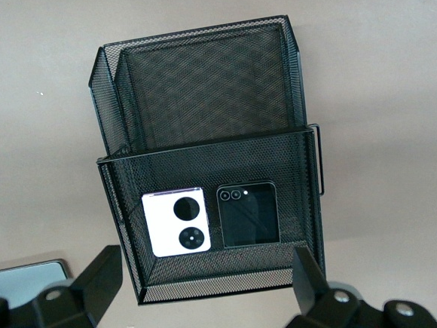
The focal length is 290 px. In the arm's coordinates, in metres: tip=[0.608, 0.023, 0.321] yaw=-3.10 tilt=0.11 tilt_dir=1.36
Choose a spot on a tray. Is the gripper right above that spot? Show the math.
Tray: at (213, 291)
Going straight down, the gripper lands at: (225, 141)
Gap right in the picture ≈ -0.015 m
Gap up in the picture ≈ -0.172 m
Picture right, in the arm's axes = (cos(yaw), sin(yaw)) = (cos(-3.10), sin(-3.10)) = (-0.999, -0.042)
Picture up, in the arm's axes = (-sin(yaw), cos(yaw)) = (0.042, -0.999)
Move = gap right × picture right + gap up × picture up = -0.015 × (-0.999, -0.042) + (-0.172) × (0.042, -0.999) = (0.008, 0.172) m
Goal = tip + move = (0.608, 0.023) + (0.008, 0.172) = (0.616, 0.195) m
Distance to move = √(0.008² + 0.172²) = 0.172 m
Lined up (within 0.02 m)? 0.172 ≥ 0.02, so no
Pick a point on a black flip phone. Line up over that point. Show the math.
Black flip phone: at (248, 215)
Going straight down, the gripper lands at: (225, 141)
Gap right in the picture ≈ 0.029 m
Gap up in the picture ≈ -0.064 m
Picture right, in the arm's axes = (cos(yaw), sin(yaw)) = (cos(-3.10), sin(-3.10)) = (-0.999, -0.042)
Picture up, in the arm's axes = (-sin(yaw), cos(yaw)) = (0.042, -0.999)
Move = gap right × picture right + gap up × picture up = 0.029 × (-0.999, -0.042) + (-0.064) × (0.042, -0.999) = (-0.032, 0.063) m
Goal = tip + move = (0.608, 0.023) + (-0.032, 0.063) = (0.576, 0.086) m
Distance to move = √((-0.032)² + 0.063²) = 0.071 m
Lined up to begin with (within 0.02 m)? 0.071 ≥ 0.02, so no
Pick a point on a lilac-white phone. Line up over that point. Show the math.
Lilac-white phone: at (176, 222)
Going straight down, the gripper lands at: (225, 141)
Gap right in the picture ≈ -0.058 m
Gap up in the picture ≈ -0.071 m
Picture right, in the arm's axes = (cos(yaw), sin(yaw)) = (cos(-3.10), sin(-3.10)) = (-0.999, -0.042)
Picture up, in the arm's axes = (-sin(yaw), cos(yaw)) = (0.042, -0.999)
Move = gap right × picture right + gap up × picture up = -0.058 × (-0.999, -0.042) + (-0.071) × (0.042, -0.999) = (0.055, 0.073) m
Goal = tip + move = (0.608, 0.023) + (0.055, 0.073) = (0.663, 0.096) m
Distance to move = √(0.055² + 0.073²) = 0.091 m
Lined up to begin with (within 0.02 m)? 0.091 ≥ 0.02, so no
